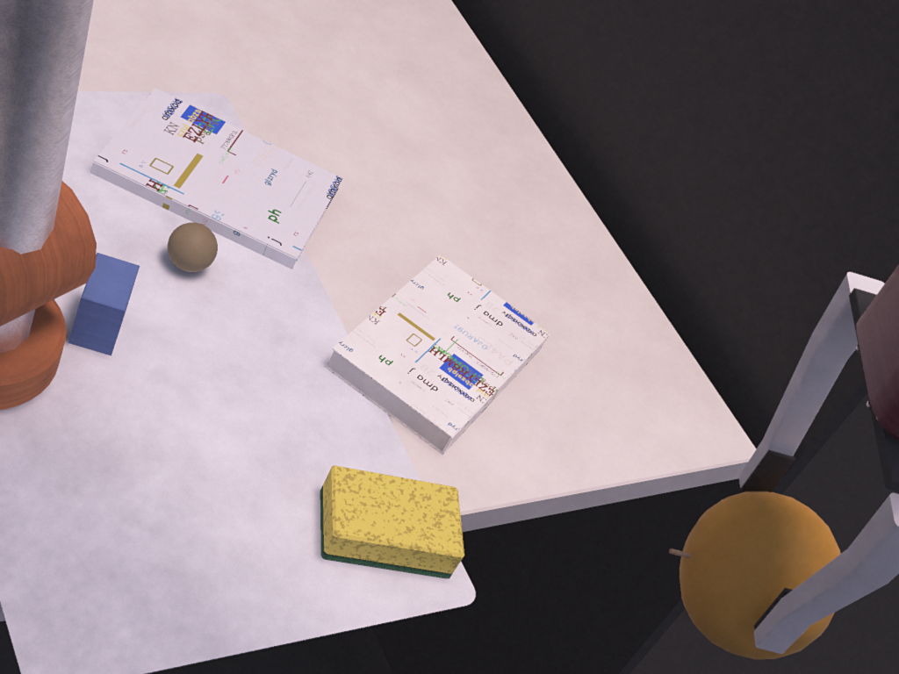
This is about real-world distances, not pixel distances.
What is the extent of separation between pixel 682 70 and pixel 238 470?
59.8cm

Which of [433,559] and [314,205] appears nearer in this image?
[433,559]

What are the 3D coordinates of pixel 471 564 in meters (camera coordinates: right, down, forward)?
(0.026, 0.274, 1.753)

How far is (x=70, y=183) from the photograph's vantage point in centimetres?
119.6

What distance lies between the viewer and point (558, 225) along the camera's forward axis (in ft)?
4.604

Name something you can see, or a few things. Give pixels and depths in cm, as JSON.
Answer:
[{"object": "sponge", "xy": [391, 522], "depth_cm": 103.4}]

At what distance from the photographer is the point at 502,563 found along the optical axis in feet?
5.564

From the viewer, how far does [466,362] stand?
1189 mm

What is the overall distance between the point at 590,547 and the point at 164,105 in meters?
0.645

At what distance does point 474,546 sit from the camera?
1.743m

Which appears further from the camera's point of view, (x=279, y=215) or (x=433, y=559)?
(x=279, y=215)

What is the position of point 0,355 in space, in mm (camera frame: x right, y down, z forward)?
(-309, 13, 1003)

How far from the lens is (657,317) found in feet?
4.467

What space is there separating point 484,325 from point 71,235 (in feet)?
1.263

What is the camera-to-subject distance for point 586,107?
149.4cm

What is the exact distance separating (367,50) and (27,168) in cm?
65.0

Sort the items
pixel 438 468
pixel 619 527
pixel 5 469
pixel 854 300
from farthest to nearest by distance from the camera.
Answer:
pixel 619 527
pixel 438 468
pixel 5 469
pixel 854 300

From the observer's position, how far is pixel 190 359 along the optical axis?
111.2 cm
